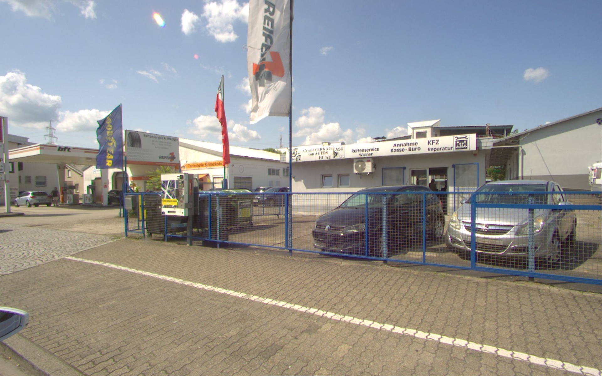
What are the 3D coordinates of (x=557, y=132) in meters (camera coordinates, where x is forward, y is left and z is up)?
(26.35, -21.96, 5.07)

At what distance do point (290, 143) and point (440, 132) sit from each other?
76.8 m

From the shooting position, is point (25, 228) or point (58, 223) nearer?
point (25, 228)

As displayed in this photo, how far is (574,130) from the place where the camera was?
2579cm

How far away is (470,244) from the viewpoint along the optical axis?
18.4ft

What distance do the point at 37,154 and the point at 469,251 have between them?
31652 mm

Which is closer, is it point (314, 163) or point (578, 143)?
point (314, 163)

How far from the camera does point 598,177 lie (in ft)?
66.6

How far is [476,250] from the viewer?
4.56m

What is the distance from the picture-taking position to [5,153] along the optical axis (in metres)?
20.0

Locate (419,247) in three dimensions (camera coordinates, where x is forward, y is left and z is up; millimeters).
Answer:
(7158, -2749, -1205)

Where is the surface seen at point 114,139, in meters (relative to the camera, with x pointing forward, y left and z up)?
(16.87, 10.24, 2.86)

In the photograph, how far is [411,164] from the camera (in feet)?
46.0

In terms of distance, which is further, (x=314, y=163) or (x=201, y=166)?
(x=201, y=166)

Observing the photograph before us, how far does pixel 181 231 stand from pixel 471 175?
37.4 ft

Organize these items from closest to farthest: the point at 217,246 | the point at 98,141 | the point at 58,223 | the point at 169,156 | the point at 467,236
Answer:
the point at 467,236 → the point at 217,246 → the point at 169,156 → the point at 58,223 → the point at 98,141

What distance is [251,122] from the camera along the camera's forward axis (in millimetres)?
6551

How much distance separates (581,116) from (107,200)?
41.4 m

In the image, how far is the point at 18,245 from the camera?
8.36m

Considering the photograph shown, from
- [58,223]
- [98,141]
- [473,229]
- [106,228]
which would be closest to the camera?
[473,229]

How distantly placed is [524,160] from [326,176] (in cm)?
2182

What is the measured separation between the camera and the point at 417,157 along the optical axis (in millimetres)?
13884

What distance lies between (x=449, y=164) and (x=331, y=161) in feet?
18.4
